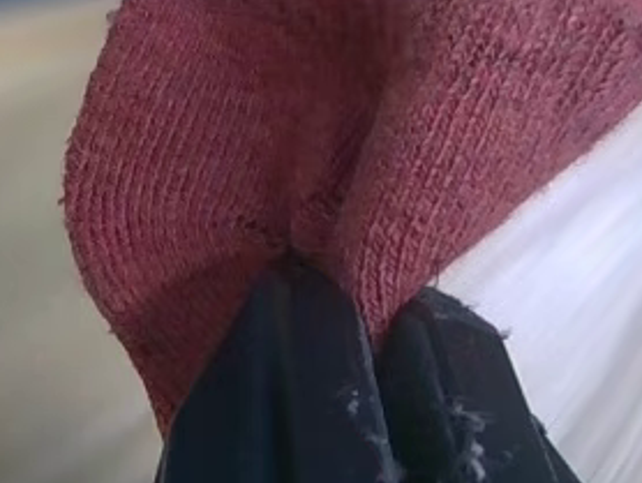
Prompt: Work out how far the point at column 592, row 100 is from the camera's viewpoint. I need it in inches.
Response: About 3.2in.

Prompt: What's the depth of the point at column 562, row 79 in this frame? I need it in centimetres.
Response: About 7.9cm.

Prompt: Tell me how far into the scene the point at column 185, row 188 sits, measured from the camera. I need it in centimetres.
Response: About 9.9cm.

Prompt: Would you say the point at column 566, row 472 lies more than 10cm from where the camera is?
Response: No.

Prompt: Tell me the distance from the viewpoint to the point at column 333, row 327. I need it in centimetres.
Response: About 7.4cm.

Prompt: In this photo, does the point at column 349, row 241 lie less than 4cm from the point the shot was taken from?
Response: No.

